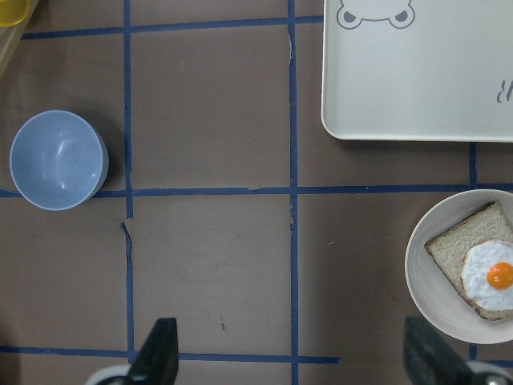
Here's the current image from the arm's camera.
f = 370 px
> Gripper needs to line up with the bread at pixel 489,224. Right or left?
Right.
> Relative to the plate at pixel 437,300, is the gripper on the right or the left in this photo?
Left.
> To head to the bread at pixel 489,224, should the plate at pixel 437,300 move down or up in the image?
Up.
